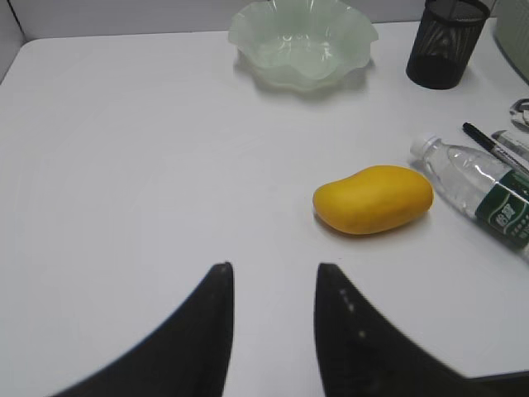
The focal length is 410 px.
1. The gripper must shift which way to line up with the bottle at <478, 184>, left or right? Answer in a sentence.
To line up with the bottle at <478, 184>, the gripper must shift right.
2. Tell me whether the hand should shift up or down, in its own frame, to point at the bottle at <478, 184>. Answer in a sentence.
To aim directly at the bottle at <478, 184>, the end effector must shift, in its own frame, down.
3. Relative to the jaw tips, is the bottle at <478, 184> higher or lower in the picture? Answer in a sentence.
The bottle at <478, 184> is higher in the picture.
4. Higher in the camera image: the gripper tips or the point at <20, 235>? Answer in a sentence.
The point at <20, 235> is higher in the camera image.
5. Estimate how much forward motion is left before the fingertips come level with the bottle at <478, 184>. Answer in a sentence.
Along the tool axis, the bottle at <478, 184> sits beyond the tool tip by 28.5 cm.
